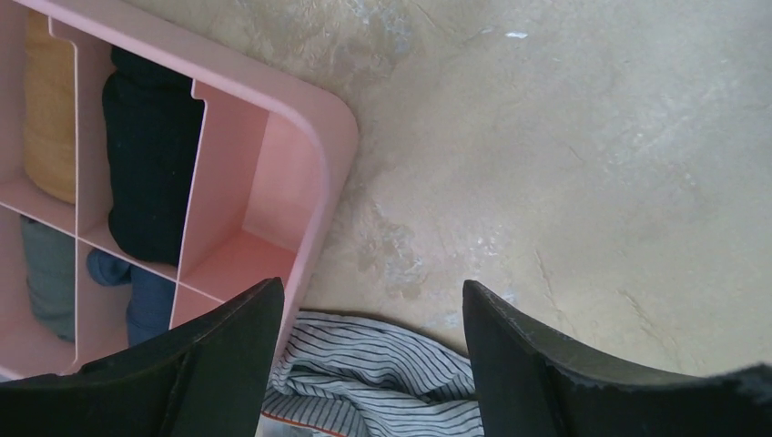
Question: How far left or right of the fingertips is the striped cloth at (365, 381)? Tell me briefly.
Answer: About 0.5 inches left, I think.

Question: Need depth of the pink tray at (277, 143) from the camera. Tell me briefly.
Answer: Maybe 9.4 inches.

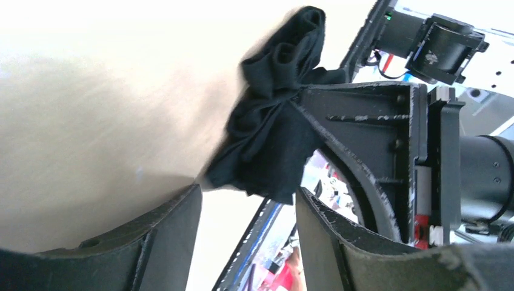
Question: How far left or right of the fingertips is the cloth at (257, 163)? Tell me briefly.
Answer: About 0.2 inches right, I think.

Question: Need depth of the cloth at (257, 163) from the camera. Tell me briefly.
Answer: Maybe 6.7 inches.

